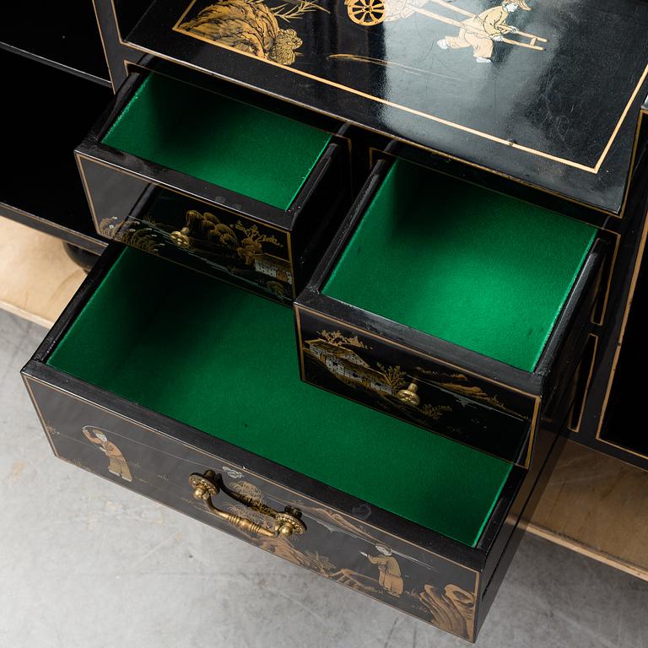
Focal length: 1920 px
The estimated depth of the open drawer at x=272, y=442 from the camera is 5.0 feet.
The range from the camera to the spot at pixel x=606, y=322 is 4.7 feet.
The range from the camera to the spot at pixel x=133, y=391 is 5.1 feet.
